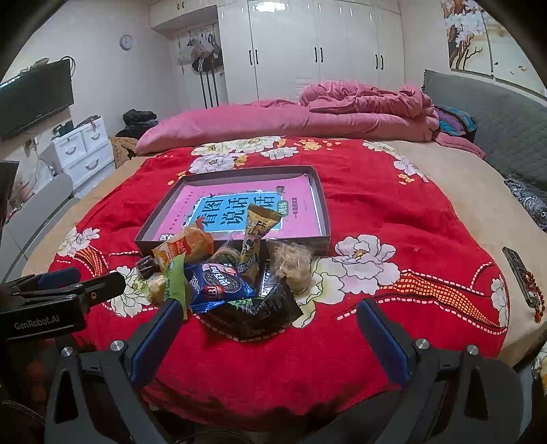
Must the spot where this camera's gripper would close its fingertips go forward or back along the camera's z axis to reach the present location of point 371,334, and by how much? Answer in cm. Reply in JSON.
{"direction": "back", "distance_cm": 4.0}

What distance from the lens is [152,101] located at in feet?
6.667

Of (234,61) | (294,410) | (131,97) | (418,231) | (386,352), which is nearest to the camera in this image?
(386,352)

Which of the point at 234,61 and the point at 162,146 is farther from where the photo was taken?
the point at 234,61

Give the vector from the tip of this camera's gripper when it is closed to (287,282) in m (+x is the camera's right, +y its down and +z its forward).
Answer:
(0.015, 0.007, 0.077)

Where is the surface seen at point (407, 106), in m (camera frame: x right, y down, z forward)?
(0.643, -0.626, 0.686)

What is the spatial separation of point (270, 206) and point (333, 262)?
16.6cm

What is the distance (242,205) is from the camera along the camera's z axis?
38.2 cm

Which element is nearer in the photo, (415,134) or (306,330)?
(306,330)

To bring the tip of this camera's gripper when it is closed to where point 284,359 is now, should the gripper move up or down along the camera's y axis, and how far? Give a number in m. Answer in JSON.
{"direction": "down", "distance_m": 0.081}

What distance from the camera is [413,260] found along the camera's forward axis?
240 millimetres

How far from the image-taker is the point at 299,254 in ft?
0.777

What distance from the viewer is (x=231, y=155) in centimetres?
54.4

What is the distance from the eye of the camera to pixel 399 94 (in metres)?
0.689

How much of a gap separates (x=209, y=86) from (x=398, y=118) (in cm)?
309.0

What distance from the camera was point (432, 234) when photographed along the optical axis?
278 millimetres

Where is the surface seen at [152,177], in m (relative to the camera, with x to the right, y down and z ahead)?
(-0.356, -0.187, 0.540)

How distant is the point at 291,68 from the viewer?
1946 mm

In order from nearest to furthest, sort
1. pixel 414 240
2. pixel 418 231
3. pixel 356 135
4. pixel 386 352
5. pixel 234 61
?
pixel 386 352
pixel 414 240
pixel 418 231
pixel 356 135
pixel 234 61

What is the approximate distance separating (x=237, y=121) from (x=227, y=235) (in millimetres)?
602

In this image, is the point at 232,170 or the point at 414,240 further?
the point at 232,170

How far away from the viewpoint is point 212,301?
0.616 ft

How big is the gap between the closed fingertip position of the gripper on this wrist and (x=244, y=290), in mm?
86

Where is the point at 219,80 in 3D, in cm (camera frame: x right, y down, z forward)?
(-81.2, -249.0, 252.3)

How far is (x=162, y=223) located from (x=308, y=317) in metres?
0.314

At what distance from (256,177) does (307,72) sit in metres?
2.502

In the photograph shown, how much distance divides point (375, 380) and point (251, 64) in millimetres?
2944
